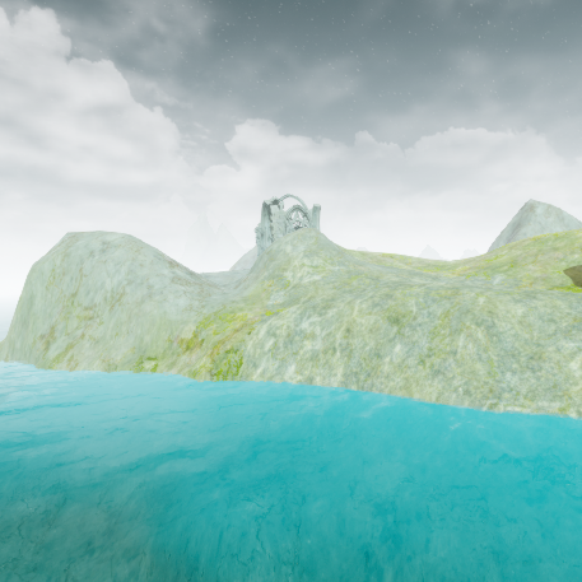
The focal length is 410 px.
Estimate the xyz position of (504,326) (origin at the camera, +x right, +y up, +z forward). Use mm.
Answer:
(8213, -1394, 14799)

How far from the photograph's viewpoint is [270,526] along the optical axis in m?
11.6

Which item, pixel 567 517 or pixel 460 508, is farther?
pixel 460 508

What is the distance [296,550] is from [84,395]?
1496 centimetres

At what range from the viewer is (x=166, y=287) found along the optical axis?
26190 millimetres

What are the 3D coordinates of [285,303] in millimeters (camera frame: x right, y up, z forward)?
(-190, -816, 22520)

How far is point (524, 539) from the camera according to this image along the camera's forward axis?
9063 mm

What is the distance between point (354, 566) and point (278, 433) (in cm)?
615

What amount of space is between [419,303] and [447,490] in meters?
8.37

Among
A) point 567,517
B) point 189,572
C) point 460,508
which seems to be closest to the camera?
point 567,517

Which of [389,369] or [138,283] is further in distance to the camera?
[138,283]

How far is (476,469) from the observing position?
11072 millimetres

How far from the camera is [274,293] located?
2415 centimetres

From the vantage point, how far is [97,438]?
18.9 meters

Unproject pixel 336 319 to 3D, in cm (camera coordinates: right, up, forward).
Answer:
(220, -139, 1886)

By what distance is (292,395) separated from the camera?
17.2 metres

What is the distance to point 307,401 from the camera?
54.4 ft

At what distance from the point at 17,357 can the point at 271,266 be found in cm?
1764

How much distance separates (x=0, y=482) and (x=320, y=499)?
14918mm

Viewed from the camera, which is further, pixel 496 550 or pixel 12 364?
pixel 12 364

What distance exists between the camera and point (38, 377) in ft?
79.2

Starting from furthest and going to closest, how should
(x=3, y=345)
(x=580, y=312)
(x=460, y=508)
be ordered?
(x=3, y=345), (x=580, y=312), (x=460, y=508)

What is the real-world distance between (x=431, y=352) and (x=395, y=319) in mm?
2467
